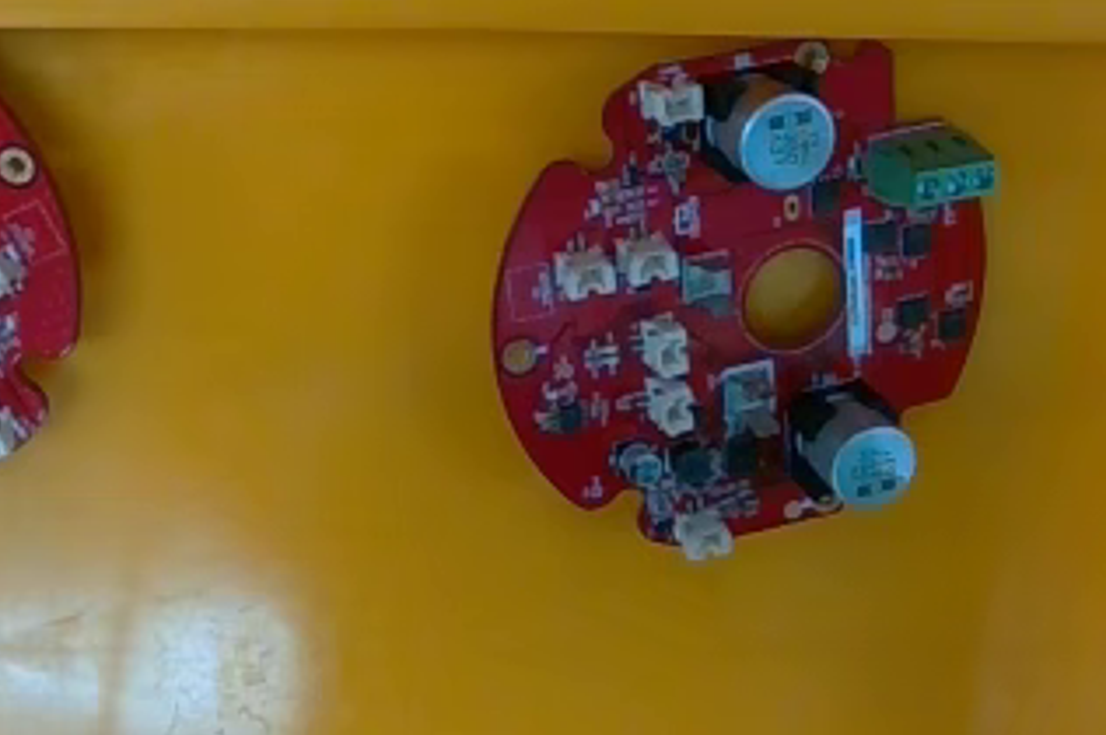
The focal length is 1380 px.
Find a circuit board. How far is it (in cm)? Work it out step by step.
Position in the image: (624, 327)
Opposite edges: (550, 481), (897, 124)
Size in pixels = sqrt((897 - 550)^2 + (481 - 124)^2) = 498 px
Actual size ≈ 8.6 cm
Distance from the camera = focal length * actual size / size in pixels = 1380 * 8.6 / 498 = 23.8 cm
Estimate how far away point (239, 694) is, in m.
0.275
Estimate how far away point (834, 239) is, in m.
0.239
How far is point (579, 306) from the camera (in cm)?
23.2
